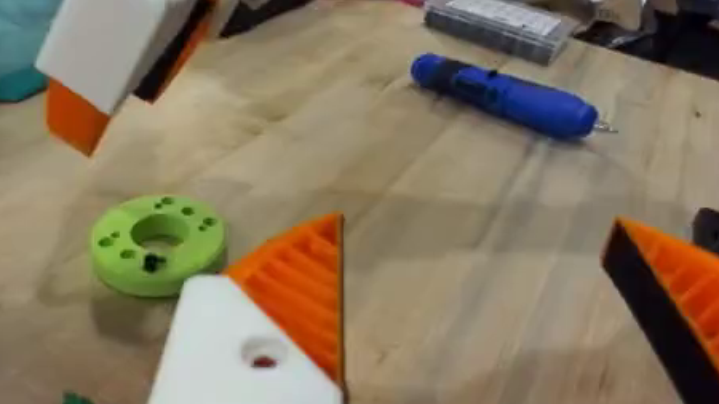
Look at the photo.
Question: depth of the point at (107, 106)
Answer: About 23 centimetres.

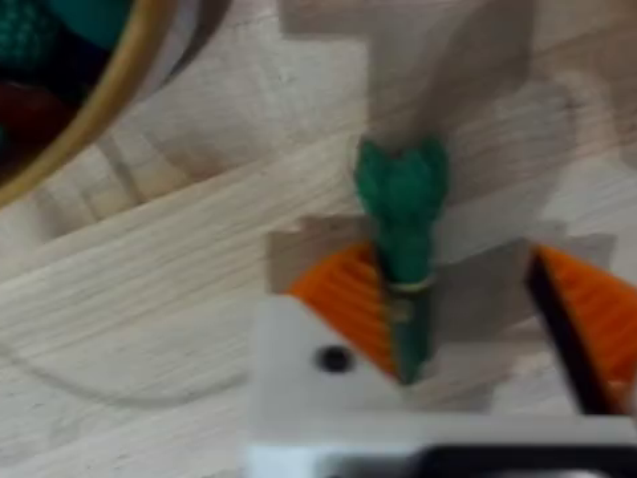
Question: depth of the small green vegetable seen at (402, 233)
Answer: About 17 centimetres.

